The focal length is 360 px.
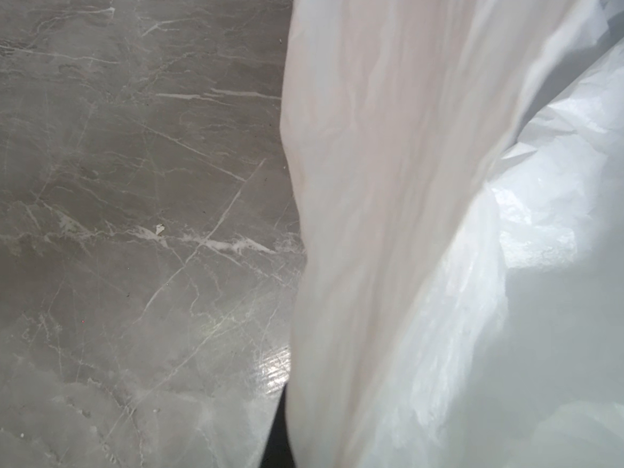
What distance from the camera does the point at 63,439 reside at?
0.923 feet

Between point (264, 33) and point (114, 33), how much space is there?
111 millimetres

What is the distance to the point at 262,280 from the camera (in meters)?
0.264

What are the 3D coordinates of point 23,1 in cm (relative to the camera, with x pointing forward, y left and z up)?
(24.7, 21.4, 16.2)

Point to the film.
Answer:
(386, 159)

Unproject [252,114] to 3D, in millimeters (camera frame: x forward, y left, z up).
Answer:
(251, 43, 81)

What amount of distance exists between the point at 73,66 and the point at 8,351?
20.6 centimetres

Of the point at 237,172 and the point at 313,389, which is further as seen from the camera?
the point at 237,172

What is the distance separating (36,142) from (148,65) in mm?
100

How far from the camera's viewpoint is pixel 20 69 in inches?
9.92

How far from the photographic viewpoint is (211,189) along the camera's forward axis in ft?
0.845

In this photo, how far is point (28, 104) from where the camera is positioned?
0.254 meters

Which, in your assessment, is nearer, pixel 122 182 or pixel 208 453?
pixel 122 182

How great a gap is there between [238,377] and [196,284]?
0.070 m

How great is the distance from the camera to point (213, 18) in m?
0.245

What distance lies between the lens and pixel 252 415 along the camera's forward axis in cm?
27.5

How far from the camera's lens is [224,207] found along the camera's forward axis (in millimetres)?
259
